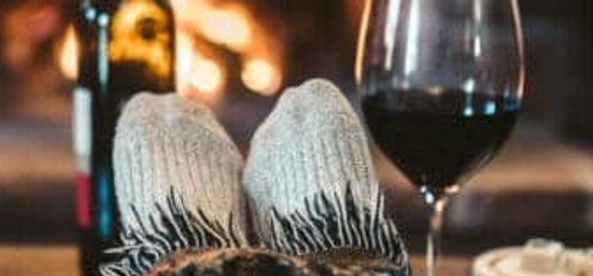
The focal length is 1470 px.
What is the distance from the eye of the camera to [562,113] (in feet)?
7.41

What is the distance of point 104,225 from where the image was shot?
0.97 metres

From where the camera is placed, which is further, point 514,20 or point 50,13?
point 50,13

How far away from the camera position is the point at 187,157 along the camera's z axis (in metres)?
0.83

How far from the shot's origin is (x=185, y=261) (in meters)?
0.60

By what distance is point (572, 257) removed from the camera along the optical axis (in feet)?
3.07

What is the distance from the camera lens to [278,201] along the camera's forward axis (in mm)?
823

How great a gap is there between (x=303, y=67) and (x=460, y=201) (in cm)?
35

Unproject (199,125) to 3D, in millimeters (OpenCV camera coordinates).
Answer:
(-57, -7, 871)

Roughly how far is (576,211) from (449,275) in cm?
106

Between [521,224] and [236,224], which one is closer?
[236,224]

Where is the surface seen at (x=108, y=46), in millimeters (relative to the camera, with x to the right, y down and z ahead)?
(-125, -61, 975)

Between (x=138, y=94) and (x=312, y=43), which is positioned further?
(x=312, y=43)

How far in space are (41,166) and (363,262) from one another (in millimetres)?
1317

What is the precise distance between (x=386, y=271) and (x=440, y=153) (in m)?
0.17

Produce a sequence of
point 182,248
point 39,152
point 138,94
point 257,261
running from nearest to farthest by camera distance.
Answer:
point 257,261 < point 182,248 < point 138,94 < point 39,152

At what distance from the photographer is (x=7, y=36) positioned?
2179mm

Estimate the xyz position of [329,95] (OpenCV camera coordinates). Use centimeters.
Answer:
(2, -3, 89)

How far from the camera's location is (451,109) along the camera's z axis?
2.79 feet

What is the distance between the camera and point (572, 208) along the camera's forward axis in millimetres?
2051

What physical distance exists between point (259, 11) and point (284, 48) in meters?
0.07

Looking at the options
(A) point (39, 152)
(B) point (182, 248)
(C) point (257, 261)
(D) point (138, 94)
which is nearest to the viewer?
(C) point (257, 261)

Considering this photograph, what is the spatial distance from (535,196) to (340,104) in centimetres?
120
